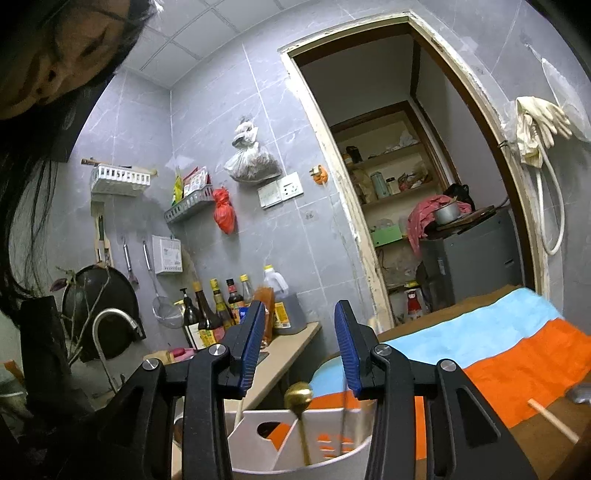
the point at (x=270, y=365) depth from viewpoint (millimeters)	527
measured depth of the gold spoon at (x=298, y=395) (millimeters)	163
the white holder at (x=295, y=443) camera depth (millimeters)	133
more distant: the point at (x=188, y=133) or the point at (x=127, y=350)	point at (x=188, y=133)
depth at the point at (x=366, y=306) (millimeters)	748
